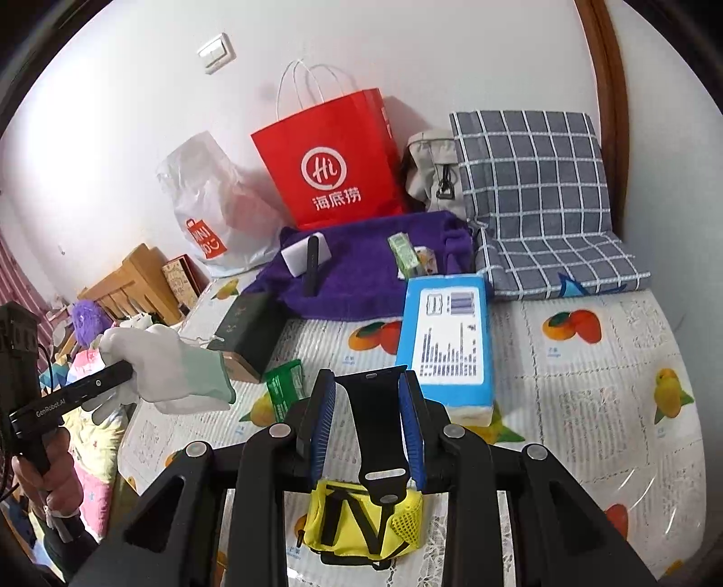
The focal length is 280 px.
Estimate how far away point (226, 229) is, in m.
0.48
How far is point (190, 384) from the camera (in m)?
0.21
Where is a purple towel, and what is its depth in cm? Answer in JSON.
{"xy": [362, 267], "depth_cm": 46.5}
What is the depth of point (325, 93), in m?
0.44
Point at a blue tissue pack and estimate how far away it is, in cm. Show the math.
Position in the image: (448, 343)
Edges: (397, 353), (491, 346)
Apparent size = sqrt((491 - 397)^2 + (353 - 346)^2) = 94 px
Physical size ≈ 8.8 cm
Depth = focal length * physical size / apparent size = 280 * 8.8 / 94 = 26.2 cm
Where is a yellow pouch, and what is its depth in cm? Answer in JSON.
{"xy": [362, 524], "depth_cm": 19.0}
